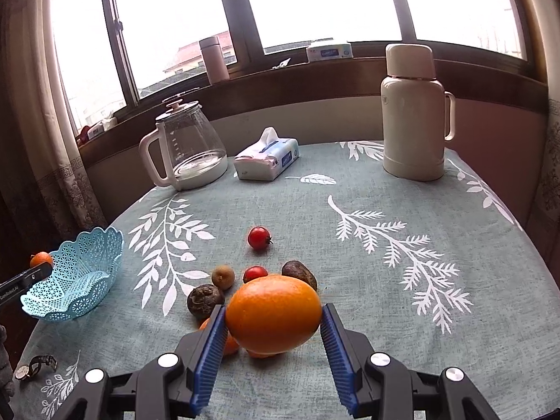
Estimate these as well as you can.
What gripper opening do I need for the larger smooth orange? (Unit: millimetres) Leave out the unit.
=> 42
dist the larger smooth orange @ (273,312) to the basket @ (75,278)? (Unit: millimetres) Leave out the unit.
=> 446
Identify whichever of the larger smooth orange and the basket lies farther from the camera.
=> basket
